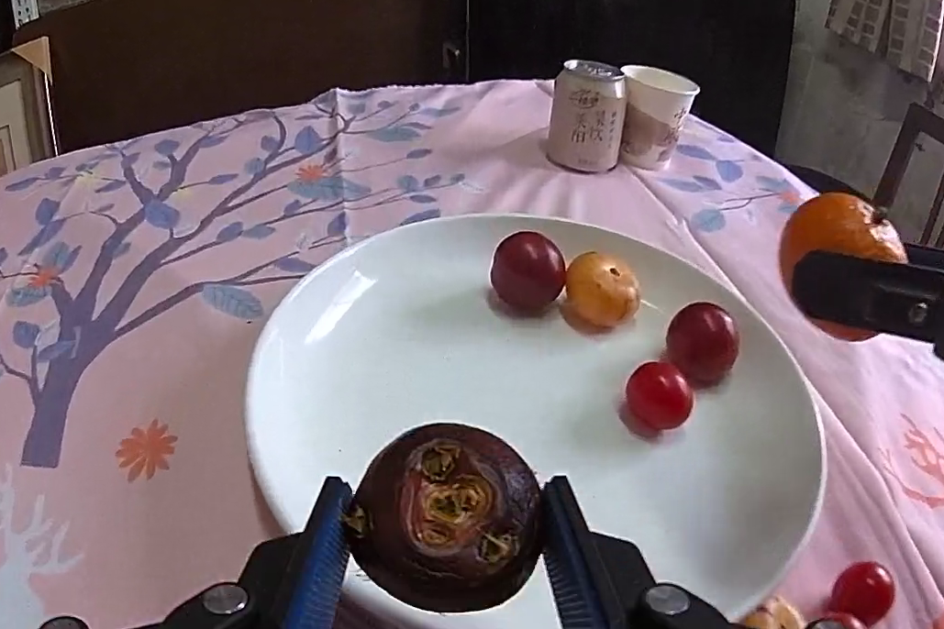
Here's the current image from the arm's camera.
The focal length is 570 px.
[request] Is the 50 mm finger gap wide enough to fit the dark brown fruit at pixel 444,510? Return a boolean.
[reply] True
[request] If the robot picked up the cherry tomato at pixel 659,393, which horizontal direction would it need to carry it to reach the dark brown fruit at pixel 444,510?
[reply] Left
[request] If the cherry tomato at pixel 659,393 stays put, which way does the white plate at pixel 388,340 go to reach it, right or left?
[reply] Right
[request] Does sliding the dark brown fruit at pixel 444,510 across to the cherry tomato at pixel 659,393 bring it closer to the camera or take it farther from the camera?
[reply] Farther
[request] In this photo, which way must the dark brown fruit at pixel 444,510 travel vertically to reach the cherry tomato at pixel 659,393: up or down?
[reply] Up
[request] On screen, must the white plate at pixel 388,340 move down or up to reach the dark brown fruit at pixel 444,510?
[reply] Down
[request] The white plate at pixel 388,340 is fixed. To meet it, should the dark brown fruit at pixel 444,510 go farther from the camera or closer to the camera? Reply with one of those two words.
[reply] Farther
